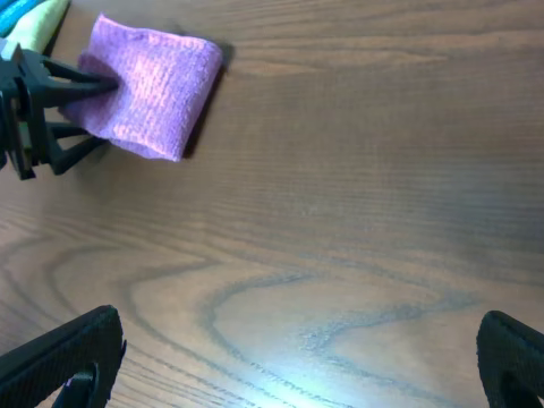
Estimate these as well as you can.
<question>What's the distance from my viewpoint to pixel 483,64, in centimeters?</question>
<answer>26.0 centimeters.</answer>
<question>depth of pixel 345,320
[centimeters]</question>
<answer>25.0 centimeters.</answer>
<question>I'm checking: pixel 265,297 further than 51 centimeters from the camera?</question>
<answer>No.</answer>
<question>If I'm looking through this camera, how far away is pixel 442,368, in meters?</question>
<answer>0.215 meters.</answer>
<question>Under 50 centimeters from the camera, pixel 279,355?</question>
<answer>Yes.</answer>
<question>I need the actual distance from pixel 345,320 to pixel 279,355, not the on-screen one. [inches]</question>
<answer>2.2 inches.</answer>
